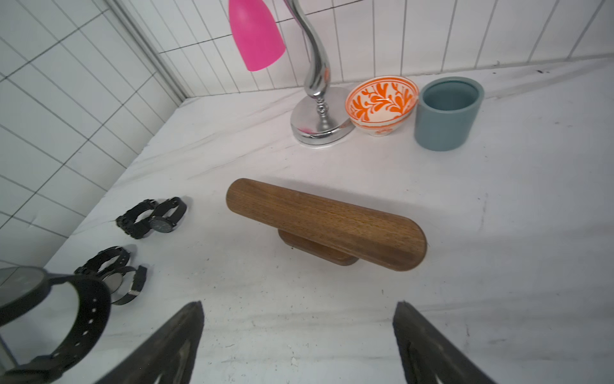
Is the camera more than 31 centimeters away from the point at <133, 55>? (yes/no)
yes

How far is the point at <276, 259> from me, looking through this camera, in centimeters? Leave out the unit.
32.8

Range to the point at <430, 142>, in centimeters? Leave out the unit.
33.0

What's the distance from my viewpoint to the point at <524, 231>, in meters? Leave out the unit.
0.248

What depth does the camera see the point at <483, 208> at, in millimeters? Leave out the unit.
274

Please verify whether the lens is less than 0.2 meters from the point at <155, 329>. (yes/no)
no

